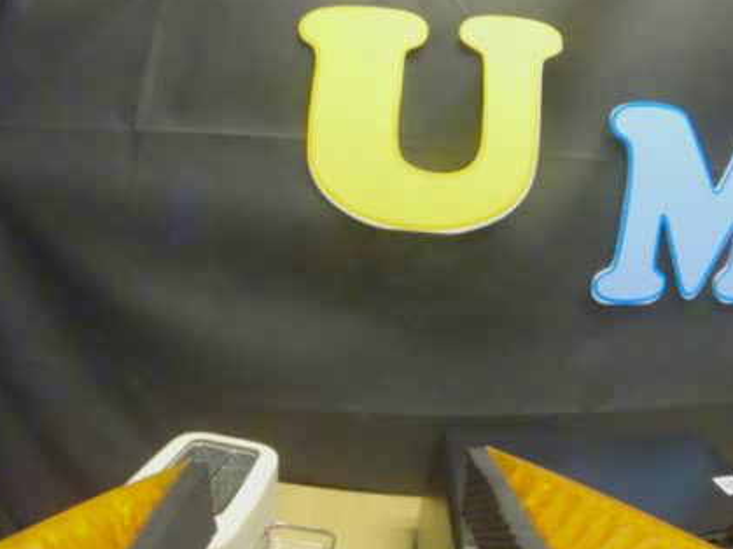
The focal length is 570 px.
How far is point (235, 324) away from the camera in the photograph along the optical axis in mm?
750

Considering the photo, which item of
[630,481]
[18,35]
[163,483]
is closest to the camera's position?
[163,483]

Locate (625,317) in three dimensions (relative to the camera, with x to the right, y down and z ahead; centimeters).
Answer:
(36.9, 7.7, 73.9)

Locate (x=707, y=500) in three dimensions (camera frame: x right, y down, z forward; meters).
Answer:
(0.356, 0.277, 0.459)

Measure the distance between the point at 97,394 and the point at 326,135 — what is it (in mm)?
564

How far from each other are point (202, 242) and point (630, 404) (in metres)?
0.680

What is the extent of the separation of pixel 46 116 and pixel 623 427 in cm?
101.6

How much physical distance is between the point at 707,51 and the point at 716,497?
687mm

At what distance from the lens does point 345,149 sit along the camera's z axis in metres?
0.707

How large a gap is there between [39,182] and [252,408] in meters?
0.490

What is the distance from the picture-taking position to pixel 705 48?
26.28 inches

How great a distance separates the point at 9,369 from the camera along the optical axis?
2.527 ft

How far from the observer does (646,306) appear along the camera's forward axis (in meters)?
0.735

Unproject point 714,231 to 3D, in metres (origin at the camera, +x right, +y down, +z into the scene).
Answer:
(0.518, -0.056, 0.714)

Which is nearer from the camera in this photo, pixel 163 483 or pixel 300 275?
pixel 163 483

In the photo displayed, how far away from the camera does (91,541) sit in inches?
3.95

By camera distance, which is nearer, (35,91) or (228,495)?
(228,495)

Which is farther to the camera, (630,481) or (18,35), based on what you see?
(18,35)

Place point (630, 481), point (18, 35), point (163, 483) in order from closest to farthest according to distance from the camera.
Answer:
point (163, 483) < point (630, 481) < point (18, 35)

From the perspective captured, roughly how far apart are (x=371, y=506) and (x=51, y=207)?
0.687 meters

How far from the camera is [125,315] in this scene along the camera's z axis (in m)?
0.752

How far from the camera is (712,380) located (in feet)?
2.460

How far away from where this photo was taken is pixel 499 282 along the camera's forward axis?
734 mm
